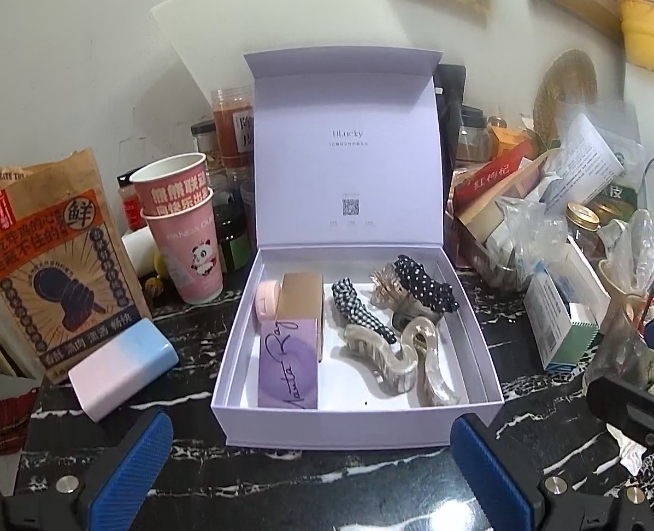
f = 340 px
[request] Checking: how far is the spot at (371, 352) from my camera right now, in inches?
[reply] 12.0
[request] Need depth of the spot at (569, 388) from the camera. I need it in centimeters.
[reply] 27.5
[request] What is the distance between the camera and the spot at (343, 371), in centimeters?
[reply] 31.1
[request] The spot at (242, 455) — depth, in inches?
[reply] 9.4
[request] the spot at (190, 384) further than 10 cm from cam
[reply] Yes.
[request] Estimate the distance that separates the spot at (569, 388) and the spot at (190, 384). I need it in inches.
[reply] 15.9
